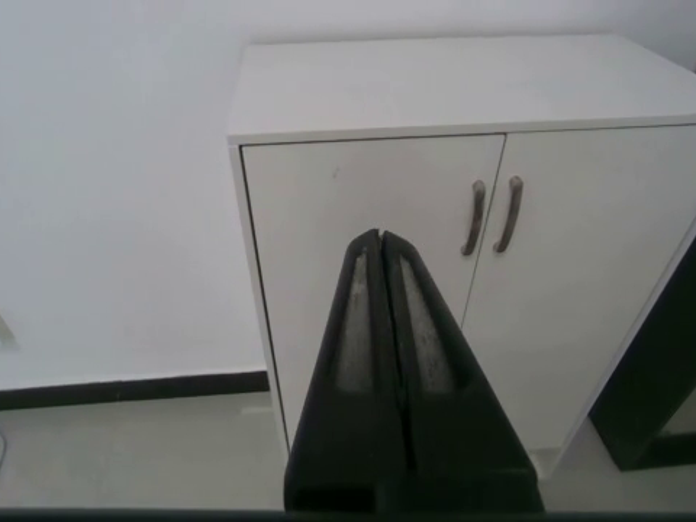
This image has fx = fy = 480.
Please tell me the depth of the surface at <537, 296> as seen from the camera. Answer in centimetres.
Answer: Approx. 52.6 centimetres.
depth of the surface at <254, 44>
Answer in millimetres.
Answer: Approx. 559 millimetres.
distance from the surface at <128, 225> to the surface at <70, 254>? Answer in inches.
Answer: Approx. 4.3 inches.
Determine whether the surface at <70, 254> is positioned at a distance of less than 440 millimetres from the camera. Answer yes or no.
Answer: No.
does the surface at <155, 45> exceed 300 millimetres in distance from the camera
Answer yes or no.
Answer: Yes.
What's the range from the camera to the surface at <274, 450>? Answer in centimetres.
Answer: Approx. 88.2 centimetres.
